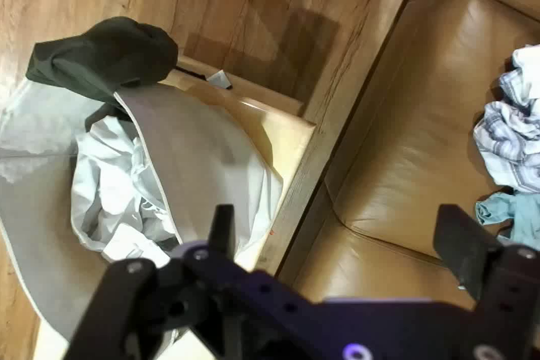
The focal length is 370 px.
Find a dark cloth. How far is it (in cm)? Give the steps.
Pixel: (104, 57)
Opposite edges: (51, 40), (167, 76)
Size in pixels = √((167 − 51)² + (76 − 40)²) = 121 px
Real size ≈ 18.1 cm
Depth = focal length × real size ÷ size in pixels = 370 × 18.1 ÷ 121 = 55.3 cm
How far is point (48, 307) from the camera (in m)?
0.599
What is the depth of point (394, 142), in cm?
86.5
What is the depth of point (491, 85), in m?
0.784
